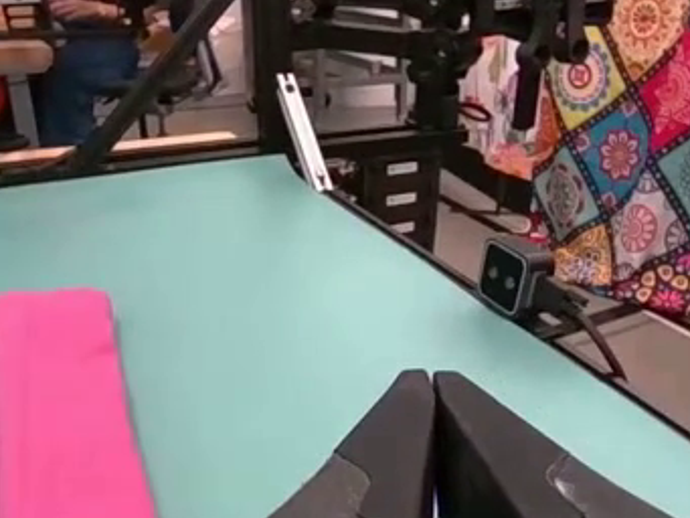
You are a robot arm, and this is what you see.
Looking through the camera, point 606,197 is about 1.495 m away.
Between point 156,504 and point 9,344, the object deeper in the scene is point 9,344.
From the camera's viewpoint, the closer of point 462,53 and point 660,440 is point 660,440.
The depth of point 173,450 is 0.350 m.
